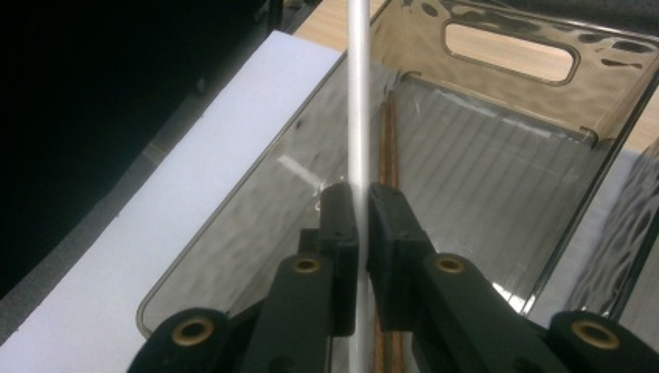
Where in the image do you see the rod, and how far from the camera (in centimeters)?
[358,101], 8.9 centimeters

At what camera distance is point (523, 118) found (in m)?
0.24

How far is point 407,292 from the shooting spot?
0.07 meters

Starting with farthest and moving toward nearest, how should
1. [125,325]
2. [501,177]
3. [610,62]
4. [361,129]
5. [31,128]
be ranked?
[31,128], [125,325], [501,177], [610,62], [361,129]

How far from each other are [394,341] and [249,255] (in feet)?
0.36

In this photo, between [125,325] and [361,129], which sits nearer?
[361,129]

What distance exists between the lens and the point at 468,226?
0.22m

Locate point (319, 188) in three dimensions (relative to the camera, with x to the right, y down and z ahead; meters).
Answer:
(-0.008, 0.002, 0.269)

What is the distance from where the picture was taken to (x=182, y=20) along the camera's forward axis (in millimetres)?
864

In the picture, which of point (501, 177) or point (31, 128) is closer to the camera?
point (501, 177)

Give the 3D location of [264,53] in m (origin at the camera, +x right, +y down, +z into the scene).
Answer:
(-0.067, -0.140, 0.355)

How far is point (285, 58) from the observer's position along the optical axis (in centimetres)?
34.4

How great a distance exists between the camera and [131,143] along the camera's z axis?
0.87m

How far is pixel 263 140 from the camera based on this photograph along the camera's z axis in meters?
0.31

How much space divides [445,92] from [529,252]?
0.449ft

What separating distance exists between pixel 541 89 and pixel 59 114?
847mm

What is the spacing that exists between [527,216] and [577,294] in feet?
0.17

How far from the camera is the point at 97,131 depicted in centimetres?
77.4
